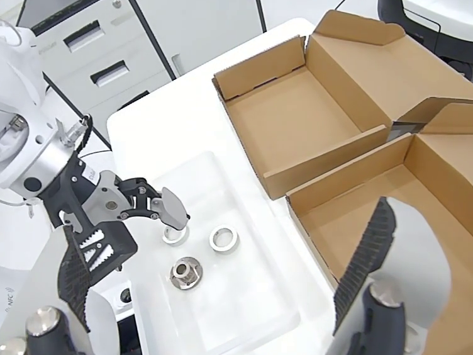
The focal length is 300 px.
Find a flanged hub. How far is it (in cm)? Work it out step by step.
Pixel: (185, 272)
Edge pixels: (171, 281), (201, 266)
Size in pixels = sqrt((201 - 171)**2 + (281 - 266)**2) = 34 px
Actual size ~ 5.5 cm
Depth = focal length * actual size / size in pixels = 300 * 5.5 / 34 = 48.5 cm
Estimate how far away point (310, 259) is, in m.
0.462
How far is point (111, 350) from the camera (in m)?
0.532
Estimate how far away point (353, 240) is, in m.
0.454
